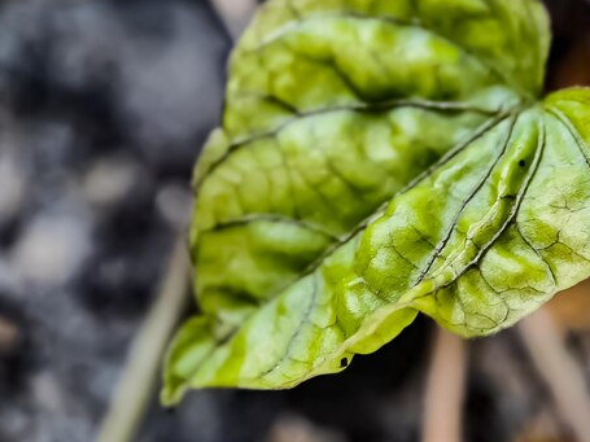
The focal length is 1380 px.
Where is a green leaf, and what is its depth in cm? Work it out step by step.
Location: (393, 170)
Endpoints: (164, 392), (549, 38)
Span in the image = √((549 − 164)² + (392 − 38)²) = 523 px
Physical span ≈ 5.3 cm
Depth = focal length × physical span / span in the image = 1380 × 5.3 / 523 = 14.0 cm
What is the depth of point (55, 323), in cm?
17.9
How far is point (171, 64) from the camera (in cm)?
19.4
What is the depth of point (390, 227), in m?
0.132
